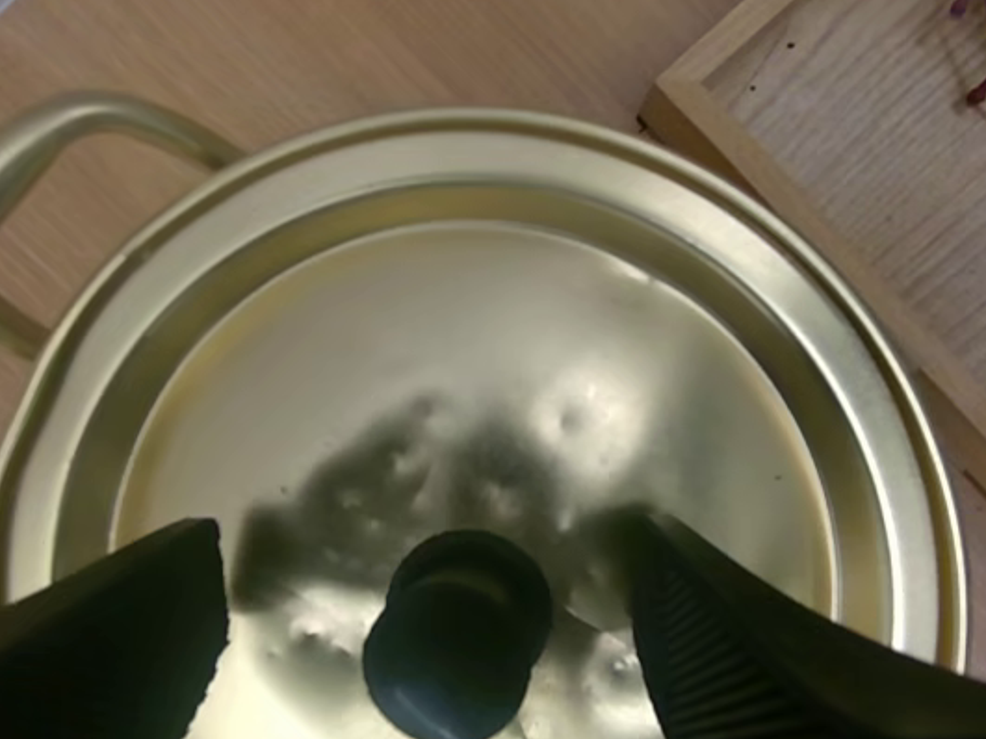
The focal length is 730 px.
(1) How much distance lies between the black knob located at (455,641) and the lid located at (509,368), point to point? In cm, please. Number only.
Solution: 4.9
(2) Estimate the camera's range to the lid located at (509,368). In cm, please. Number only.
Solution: 12.9
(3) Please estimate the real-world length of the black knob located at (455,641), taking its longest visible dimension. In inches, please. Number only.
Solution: 1.3
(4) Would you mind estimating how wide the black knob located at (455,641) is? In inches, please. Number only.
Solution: 0.9
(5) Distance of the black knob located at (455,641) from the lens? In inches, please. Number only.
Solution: 3.9
